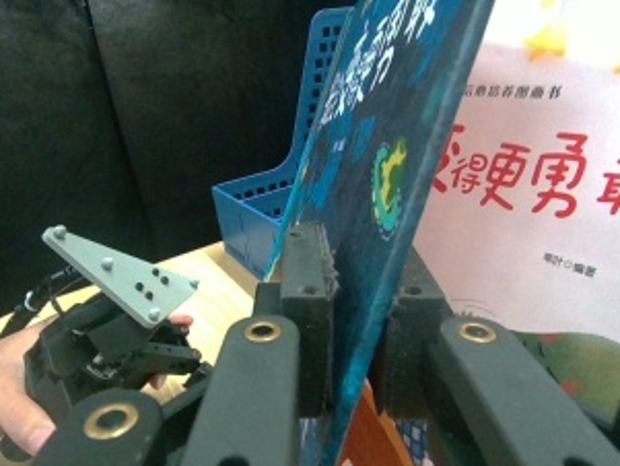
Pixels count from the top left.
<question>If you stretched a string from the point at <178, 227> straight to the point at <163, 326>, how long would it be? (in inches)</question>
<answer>roughly 42.7 in</answer>
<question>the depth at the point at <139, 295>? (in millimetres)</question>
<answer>roughly 235 mm</answer>
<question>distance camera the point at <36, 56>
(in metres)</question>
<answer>roughly 1.033 m</answer>
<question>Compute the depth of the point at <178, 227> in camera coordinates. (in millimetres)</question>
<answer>roughly 1355 mm</answer>
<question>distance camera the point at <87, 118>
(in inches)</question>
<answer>roughly 44.3 in</answer>
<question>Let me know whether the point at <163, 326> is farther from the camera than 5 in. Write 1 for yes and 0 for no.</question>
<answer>1</answer>
